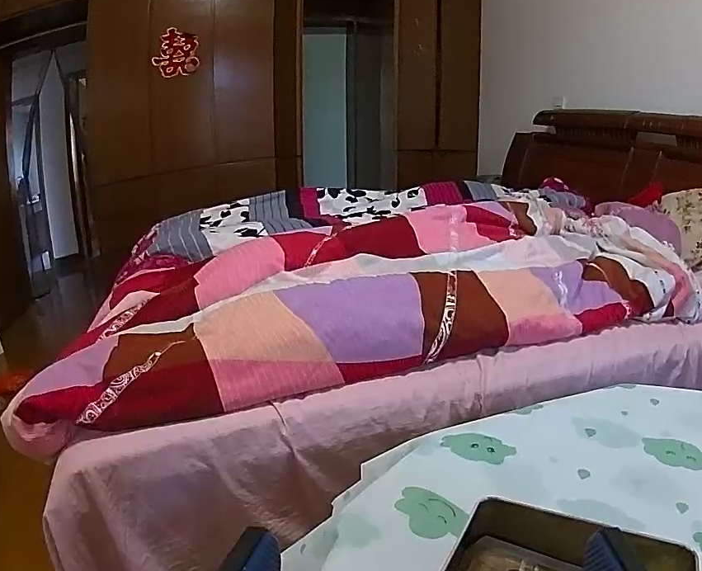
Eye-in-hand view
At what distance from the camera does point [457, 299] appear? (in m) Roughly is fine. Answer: 1.0 m
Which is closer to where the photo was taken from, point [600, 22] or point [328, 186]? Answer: point [600, 22]
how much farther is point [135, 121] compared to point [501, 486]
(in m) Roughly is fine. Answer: 2.5 m
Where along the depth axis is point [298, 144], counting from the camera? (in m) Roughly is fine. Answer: 3.0 m
